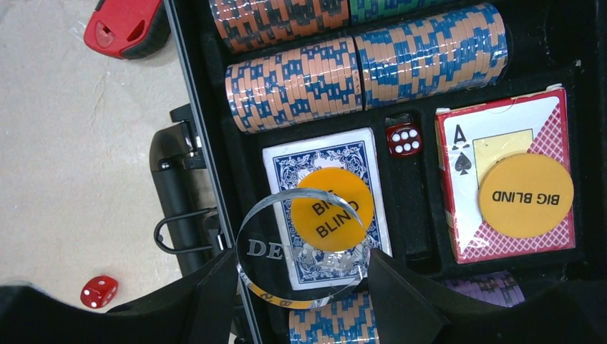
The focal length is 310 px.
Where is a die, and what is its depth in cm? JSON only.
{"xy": [403, 136], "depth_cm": 17.6}
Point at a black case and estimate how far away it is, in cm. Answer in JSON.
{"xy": [557, 34], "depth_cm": 16.4}
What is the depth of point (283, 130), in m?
0.18
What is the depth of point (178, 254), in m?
0.21
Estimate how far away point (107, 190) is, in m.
0.23
